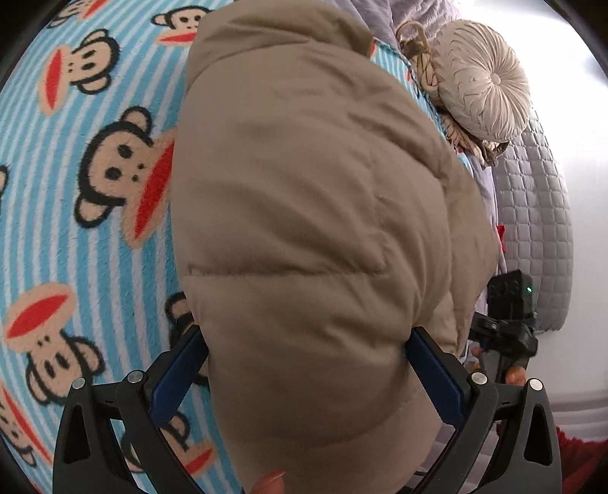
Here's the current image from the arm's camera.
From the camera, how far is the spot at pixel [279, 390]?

approx. 8.3 cm

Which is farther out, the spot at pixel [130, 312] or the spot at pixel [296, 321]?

the spot at pixel [130, 312]

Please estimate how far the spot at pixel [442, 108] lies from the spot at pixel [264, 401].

approx. 73.3 cm

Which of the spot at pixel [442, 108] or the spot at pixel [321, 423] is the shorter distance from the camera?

the spot at pixel [321, 423]

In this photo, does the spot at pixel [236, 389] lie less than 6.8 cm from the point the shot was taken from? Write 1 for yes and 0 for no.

0

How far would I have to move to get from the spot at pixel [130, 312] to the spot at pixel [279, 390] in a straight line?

approx. 8.8 cm

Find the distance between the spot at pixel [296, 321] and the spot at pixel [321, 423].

approx. 5.4 cm

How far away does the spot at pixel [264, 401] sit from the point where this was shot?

approx. 8.6 cm

